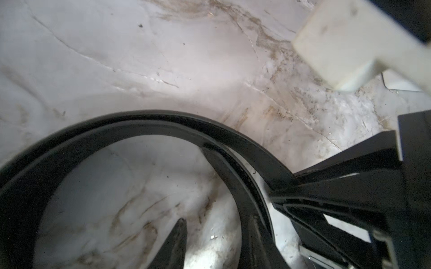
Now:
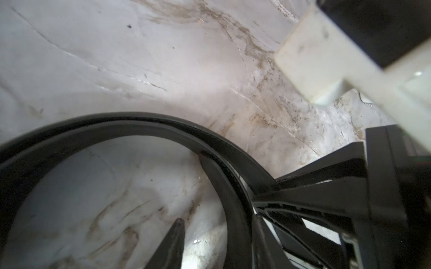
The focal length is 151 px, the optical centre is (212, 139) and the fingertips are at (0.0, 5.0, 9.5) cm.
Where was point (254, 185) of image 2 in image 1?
[271, 180]
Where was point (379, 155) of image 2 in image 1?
[415, 144]
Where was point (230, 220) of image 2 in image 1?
[243, 217]
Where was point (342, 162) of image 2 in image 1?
[370, 153]
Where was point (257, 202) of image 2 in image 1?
[275, 197]
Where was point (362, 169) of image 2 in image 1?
[395, 160]
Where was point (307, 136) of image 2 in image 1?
[325, 128]
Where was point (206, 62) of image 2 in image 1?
[217, 56]
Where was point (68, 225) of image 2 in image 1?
[92, 221]
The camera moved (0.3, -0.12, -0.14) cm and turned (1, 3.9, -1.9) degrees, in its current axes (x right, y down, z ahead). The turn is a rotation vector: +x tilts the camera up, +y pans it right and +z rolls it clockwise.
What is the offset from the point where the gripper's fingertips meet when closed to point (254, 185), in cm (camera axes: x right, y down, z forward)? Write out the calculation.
Same point in image 1: (271, 180)
Lens distortion: small
With the camera's turn undone = (271, 180) rotated by (-1, -3.9, 1.9) degrees = (258, 184)
Shift in x = 258 − 254 = 4 px, too small to triangulate
Estimated depth ≈ 12.3 cm
Right of the camera ≈ 3.4 cm
Down from the camera ≈ 3.5 cm
Offset = (right, down, depth) − fingertips = (3.4, 3.5, 12.3) − (0.0, 5.0, 9.5) = (3.4, -1.5, 2.8) cm
Between the fingers? no
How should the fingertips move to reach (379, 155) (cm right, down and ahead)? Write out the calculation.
Same point in image 1: (415, 144)
Lens distortion: small
With the camera's turn undone = (415, 144) rotated by (-1, -3.9, 1.9) degrees = (388, 152)
Shift in x = 388 − 379 = 9 px, too small to triangulate
Estimated depth ≈ 7.6 cm
Right of the camera = (x − centre x) × depth ÷ focal length = (379 − 212) × 7.6 ÷ 151 = 8.4 cm
Down from the camera = (y − centre y) × depth ÷ focal length = (155 − 139) × 7.6 ÷ 151 = 0.8 cm
Offset = (right, down, depth) − fingertips = (8.4, 0.8, 7.6) − (0.0, 5.0, 9.5) = (8.4, -4.2, -1.9) cm
Between the fingers? no
